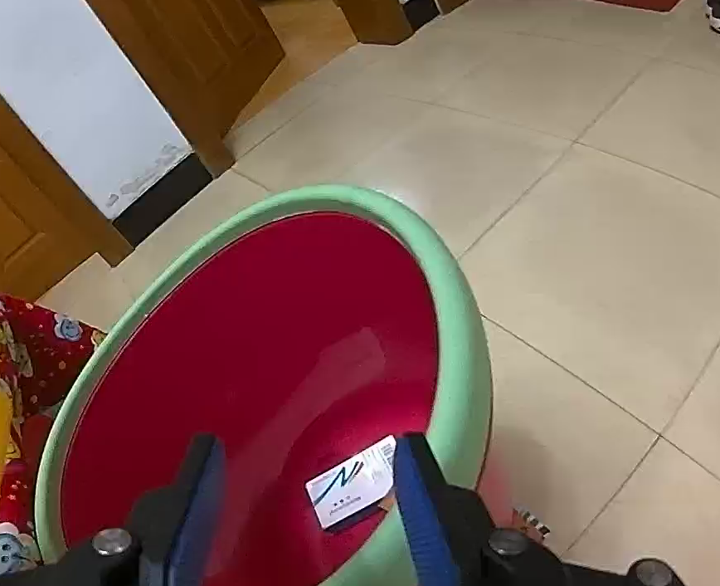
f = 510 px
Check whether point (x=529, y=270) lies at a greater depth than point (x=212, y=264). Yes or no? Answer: Yes.
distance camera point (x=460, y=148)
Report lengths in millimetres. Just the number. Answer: 1209
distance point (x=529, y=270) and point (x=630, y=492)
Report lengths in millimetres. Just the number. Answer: 439
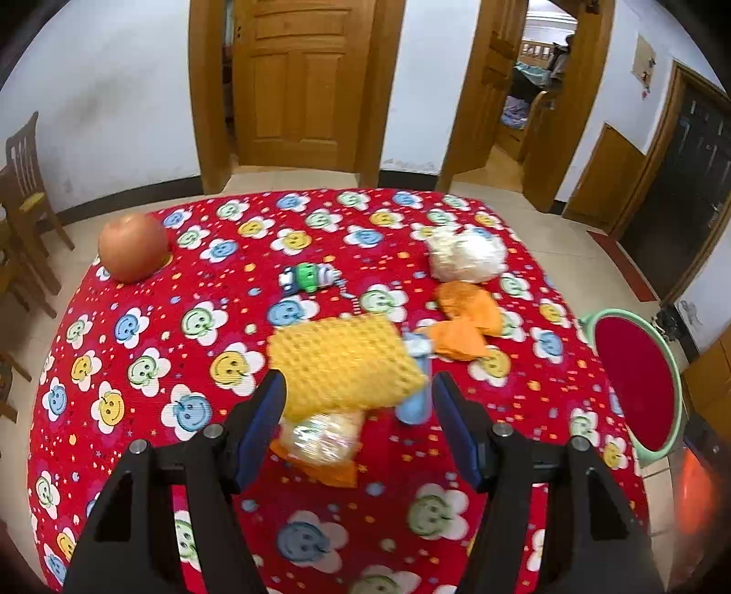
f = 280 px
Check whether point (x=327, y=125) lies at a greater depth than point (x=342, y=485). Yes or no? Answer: Yes.
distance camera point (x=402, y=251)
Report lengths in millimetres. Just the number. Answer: 272
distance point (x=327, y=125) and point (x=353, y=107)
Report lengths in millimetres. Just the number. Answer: 192
